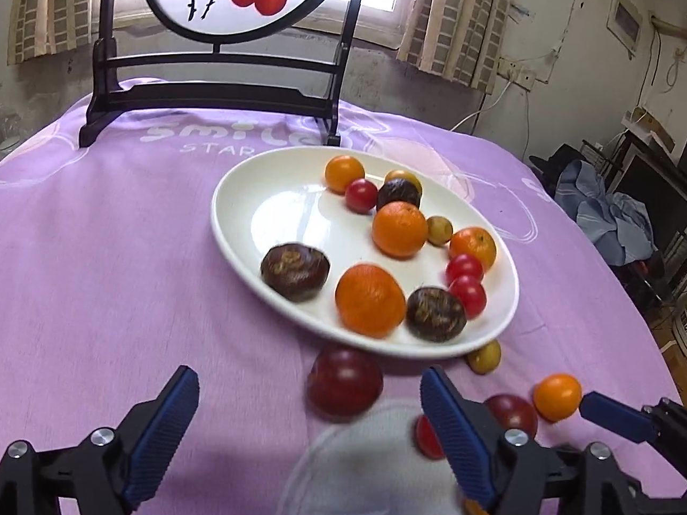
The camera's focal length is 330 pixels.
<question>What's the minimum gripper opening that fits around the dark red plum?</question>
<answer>1.5 inches.</answer>
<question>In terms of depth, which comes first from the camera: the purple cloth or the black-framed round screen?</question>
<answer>The purple cloth.</answer>
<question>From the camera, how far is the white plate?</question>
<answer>10.9 inches.</answer>
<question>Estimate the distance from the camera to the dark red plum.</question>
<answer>5.9 inches.</answer>
